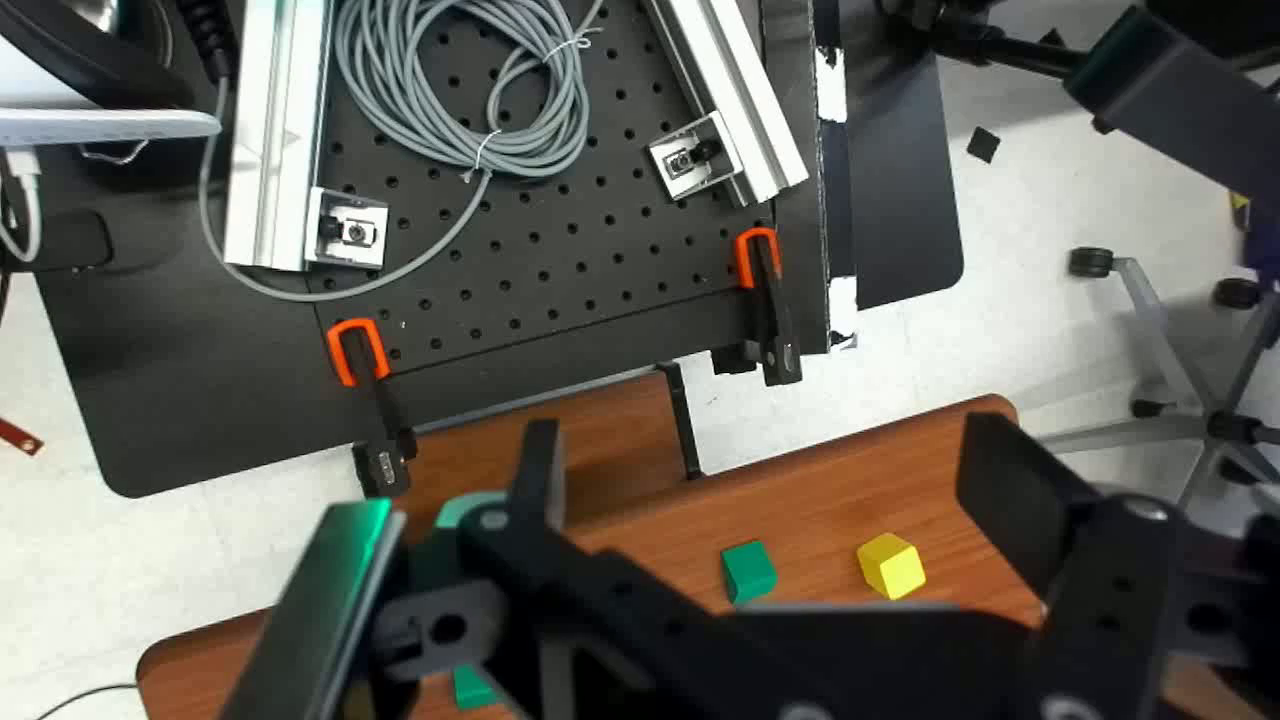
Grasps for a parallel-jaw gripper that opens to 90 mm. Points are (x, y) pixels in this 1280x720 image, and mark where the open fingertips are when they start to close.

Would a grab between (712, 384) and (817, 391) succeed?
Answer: No

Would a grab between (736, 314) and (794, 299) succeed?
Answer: Yes

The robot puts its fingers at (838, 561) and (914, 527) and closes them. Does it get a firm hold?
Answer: Yes

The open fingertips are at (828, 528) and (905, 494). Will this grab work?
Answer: No

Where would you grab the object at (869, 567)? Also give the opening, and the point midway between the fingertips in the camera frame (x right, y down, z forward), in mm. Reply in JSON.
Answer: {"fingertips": [[859, 601], [903, 515]], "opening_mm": 69, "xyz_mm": [170, 139, 520]}

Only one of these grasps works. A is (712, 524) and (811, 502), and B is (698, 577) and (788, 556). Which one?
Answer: B

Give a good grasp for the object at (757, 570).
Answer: [[710, 579], [778, 559]]

